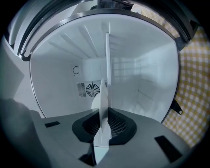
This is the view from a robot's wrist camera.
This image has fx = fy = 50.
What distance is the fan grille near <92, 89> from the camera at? about 27.0 cm
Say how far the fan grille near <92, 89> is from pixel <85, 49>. about 19.4 cm
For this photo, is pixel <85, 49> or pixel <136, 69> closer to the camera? pixel <85, 49>
